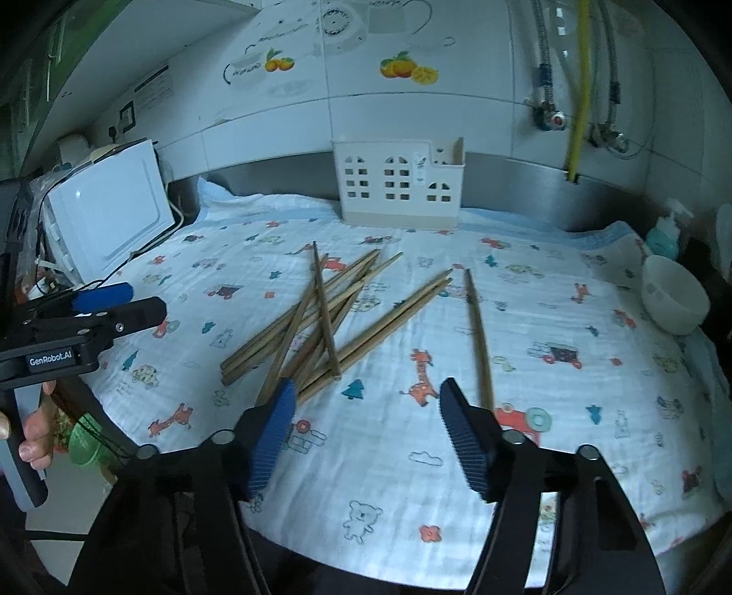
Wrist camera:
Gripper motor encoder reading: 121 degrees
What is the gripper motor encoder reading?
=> 121 degrees
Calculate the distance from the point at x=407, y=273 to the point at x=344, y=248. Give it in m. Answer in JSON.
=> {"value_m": 0.104}
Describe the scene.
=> A wrist or hand-held camera looks over a kitchen counter covered with a printed cloth, with several thin wooden sticks lying on it. A white basket stands at the back against a tiled wall, and a white bowl and a pump bottle are on the right. Another black gripper held by a hand is visible on the left.
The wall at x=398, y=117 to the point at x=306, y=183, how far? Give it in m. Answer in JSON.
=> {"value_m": 0.219}
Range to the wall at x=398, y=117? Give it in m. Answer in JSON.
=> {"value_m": 0.409}
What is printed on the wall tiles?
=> Orange fruit and cup designs
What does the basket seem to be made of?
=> It seems to be made of plastic.
